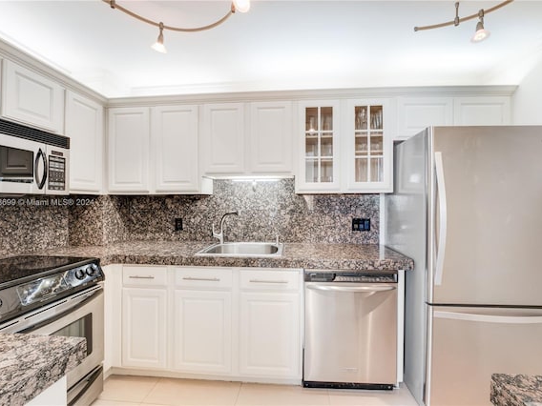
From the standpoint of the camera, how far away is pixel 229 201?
107 inches

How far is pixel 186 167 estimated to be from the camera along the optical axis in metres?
2.44

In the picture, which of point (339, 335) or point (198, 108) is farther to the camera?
point (198, 108)

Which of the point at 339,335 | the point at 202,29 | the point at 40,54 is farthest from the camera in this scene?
the point at 40,54

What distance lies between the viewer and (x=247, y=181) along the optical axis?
2.68 meters

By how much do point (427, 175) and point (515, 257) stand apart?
2.32 ft

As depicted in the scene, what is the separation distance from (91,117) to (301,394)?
272cm

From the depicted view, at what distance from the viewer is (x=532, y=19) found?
175 centimetres

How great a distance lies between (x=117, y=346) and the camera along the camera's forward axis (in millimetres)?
2097

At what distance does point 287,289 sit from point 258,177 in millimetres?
1042

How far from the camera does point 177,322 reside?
80.5 inches

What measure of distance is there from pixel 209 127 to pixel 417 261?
1.95 meters

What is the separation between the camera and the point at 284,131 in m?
2.34

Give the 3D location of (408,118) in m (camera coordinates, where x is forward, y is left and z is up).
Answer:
(2.25, -1.15, 0.70)

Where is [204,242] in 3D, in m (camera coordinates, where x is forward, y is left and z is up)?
(2.70, 0.65, -0.39)

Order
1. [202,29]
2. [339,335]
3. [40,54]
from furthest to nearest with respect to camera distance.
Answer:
1. [40,54]
2. [339,335]
3. [202,29]

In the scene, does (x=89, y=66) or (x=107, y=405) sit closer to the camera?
(x=107, y=405)

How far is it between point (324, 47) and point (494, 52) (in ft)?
4.58

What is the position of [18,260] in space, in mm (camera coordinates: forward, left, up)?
(1857, 1671, -382)

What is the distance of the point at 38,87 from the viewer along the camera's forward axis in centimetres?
187

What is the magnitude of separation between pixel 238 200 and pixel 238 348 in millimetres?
1292

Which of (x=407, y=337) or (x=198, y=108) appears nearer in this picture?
(x=407, y=337)

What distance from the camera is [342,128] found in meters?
2.31
